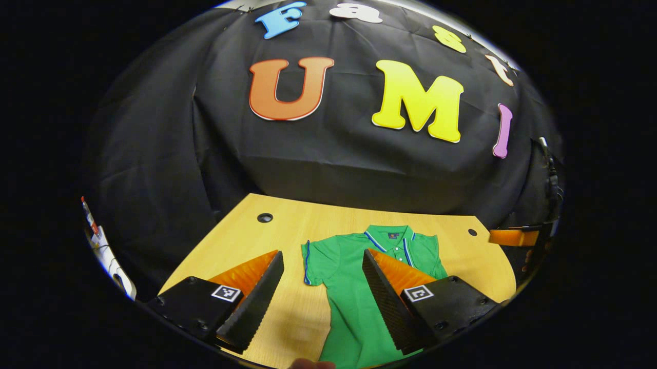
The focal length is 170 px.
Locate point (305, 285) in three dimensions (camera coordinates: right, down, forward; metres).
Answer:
(-0.045, 0.241, 0.288)

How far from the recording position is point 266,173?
1.885 ft

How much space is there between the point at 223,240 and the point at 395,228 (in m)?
0.53

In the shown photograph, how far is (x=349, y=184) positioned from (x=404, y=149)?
0.760 feet

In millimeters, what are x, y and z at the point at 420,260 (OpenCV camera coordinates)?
(250, 225, 346)

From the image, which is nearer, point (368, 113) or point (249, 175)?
point (368, 113)

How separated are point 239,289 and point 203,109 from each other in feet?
2.33

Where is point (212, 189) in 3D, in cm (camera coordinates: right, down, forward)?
(-50.2, 1.5, 59.5)

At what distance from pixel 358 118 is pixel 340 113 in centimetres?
6.1

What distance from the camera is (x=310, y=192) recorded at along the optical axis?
600 mm

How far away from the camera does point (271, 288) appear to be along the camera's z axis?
0.324 ft

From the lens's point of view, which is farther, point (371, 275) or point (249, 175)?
point (249, 175)

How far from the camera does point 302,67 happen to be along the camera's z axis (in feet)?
1.33

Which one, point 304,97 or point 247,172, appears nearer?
point 304,97

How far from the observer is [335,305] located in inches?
9.61

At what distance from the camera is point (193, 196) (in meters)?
0.52

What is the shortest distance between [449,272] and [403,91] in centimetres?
62.7

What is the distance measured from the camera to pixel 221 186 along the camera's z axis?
60.6 cm

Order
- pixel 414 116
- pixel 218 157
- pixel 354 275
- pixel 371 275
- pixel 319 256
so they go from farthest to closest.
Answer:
pixel 218 157
pixel 414 116
pixel 319 256
pixel 354 275
pixel 371 275

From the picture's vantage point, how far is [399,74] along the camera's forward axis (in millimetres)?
375

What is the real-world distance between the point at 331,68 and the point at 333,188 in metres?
0.48

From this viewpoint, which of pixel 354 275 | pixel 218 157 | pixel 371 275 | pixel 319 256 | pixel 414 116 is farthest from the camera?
pixel 218 157

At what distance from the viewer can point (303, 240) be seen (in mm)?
427
